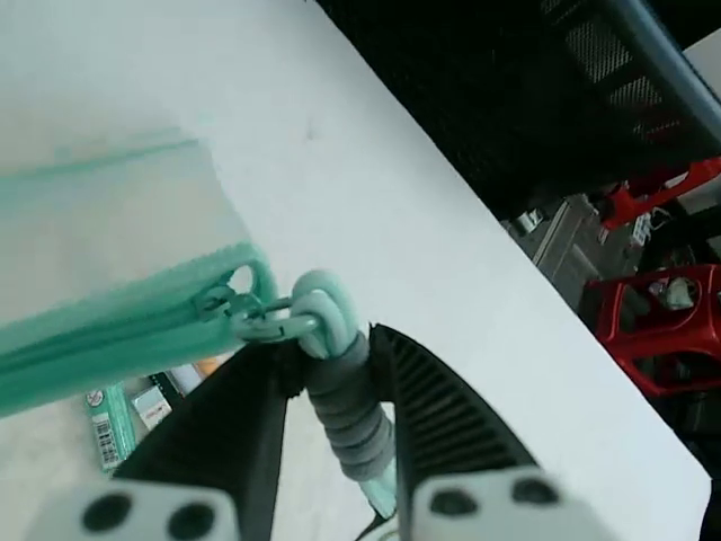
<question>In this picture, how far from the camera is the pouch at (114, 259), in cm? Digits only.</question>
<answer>32.3</answer>
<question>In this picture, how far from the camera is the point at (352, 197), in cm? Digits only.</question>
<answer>42.7</answer>
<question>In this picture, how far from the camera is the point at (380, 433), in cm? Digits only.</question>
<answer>13.5</answer>
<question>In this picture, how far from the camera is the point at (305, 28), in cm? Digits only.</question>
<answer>45.4</answer>
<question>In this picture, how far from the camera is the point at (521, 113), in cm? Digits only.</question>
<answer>56.8</answer>
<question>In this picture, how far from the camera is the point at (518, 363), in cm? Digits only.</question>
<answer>47.6</answer>
